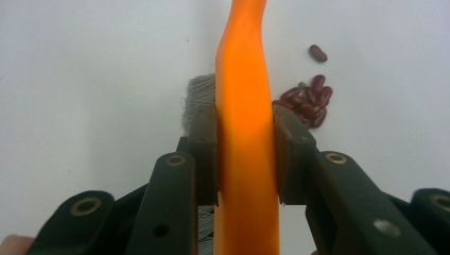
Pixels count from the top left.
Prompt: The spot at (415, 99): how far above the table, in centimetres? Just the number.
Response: 0.0

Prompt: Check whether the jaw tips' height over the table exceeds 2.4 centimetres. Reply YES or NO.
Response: YES

